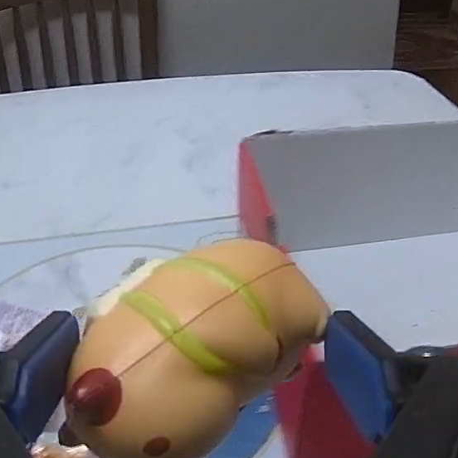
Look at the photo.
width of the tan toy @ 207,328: 4 cm
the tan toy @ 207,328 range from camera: 13 cm
